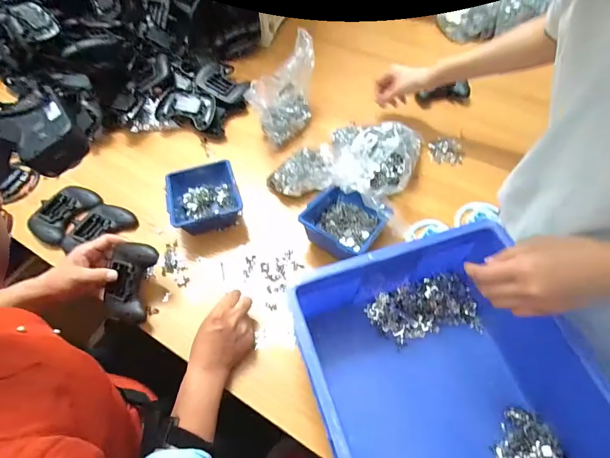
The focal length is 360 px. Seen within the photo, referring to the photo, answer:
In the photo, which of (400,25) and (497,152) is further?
(400,25)

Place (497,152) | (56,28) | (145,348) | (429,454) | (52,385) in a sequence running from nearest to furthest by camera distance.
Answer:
(52,385) → (429,454) → (145,348) → (497,152) → (56,28)

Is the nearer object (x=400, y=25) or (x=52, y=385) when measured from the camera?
(x=52, y=385)

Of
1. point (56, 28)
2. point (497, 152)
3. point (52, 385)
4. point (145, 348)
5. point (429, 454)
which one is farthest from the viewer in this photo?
point (56, 28)

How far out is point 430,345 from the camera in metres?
0.565

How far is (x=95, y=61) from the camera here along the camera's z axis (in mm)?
838

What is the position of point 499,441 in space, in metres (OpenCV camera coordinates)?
(0.265, 0.290, 0.498)

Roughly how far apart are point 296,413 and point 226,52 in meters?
0.855

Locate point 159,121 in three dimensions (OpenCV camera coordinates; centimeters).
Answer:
(-32.3, -23.8, 81.0)

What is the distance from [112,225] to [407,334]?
1.805 ft

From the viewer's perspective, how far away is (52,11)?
907 millimetres

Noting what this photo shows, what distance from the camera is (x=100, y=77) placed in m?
0.820

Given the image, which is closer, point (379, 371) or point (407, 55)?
point (379, 371)

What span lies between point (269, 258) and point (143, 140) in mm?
420

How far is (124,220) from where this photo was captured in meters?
0.677

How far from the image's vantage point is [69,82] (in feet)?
2.667

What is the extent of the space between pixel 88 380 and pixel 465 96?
0.905 m

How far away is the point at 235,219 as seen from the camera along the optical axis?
67.0cm

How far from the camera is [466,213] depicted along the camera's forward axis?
2.271 ft

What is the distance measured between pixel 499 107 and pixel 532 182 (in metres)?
0.432

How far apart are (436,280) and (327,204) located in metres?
0.229

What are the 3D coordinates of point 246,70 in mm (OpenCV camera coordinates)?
(-144, -392, 903)

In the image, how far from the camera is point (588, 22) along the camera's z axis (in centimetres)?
37.9
